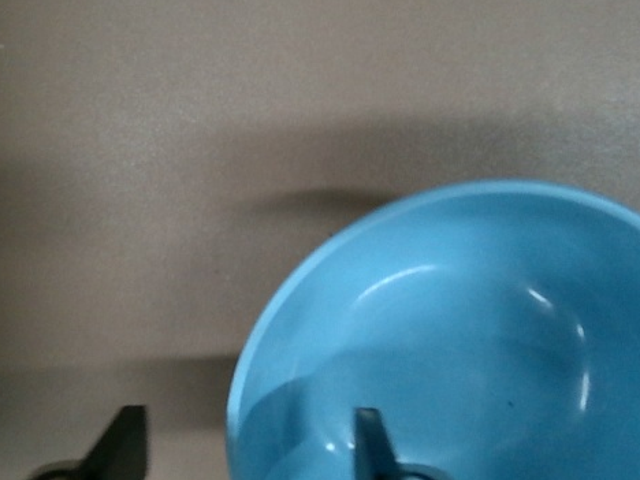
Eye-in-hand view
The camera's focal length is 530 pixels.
Query: teleop check: sideways distance from claw to the blue bowl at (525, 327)? Use mm. No need to be exact.
Result: right by 90
Query: In its own camera frame, must the tool tip rise or drop to point straight at the blue bowl?
Result: up
Query: Give the along-axis distance from the fingertip plane to the blue bowl. Use mm. No need to be exact. Digits only.
Result: 12
